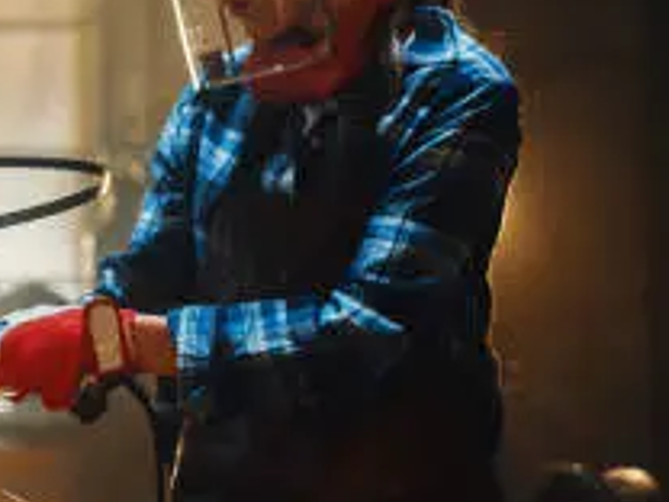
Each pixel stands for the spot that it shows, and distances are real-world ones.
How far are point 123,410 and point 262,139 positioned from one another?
240cm

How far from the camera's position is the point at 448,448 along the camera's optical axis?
5.82ft

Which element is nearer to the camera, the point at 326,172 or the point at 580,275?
the point at 326,172

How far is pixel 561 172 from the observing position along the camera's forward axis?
4.26 meters

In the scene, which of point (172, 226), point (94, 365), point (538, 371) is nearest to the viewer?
point (94, 365)

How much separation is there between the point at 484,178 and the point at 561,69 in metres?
2.56

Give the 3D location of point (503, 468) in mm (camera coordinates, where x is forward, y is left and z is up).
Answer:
(4259, -363, -467)

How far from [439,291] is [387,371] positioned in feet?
0.27

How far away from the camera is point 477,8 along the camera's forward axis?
420 centimetres

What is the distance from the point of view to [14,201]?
13.5 feet

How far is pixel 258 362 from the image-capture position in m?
1.65

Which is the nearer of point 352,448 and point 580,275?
point 352,448

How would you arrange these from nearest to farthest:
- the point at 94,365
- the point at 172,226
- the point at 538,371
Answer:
the point at 94,365 < the point at 172,226 < the point at 538,371

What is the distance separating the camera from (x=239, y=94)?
1.90 meters

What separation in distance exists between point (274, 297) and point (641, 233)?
2.59m

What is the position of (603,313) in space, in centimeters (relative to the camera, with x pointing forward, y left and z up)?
(428, -58, -14)

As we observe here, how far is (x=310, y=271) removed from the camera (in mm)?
1798

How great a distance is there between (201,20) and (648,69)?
2389 mm

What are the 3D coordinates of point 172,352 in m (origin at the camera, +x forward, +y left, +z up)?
(1.67, 0.14, -0.09)

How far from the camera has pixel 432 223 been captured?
1684 millimetres

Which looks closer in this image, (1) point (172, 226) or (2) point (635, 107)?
(1) point (172, 226)

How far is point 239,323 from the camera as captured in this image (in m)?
1.66

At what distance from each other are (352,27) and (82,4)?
2413mm
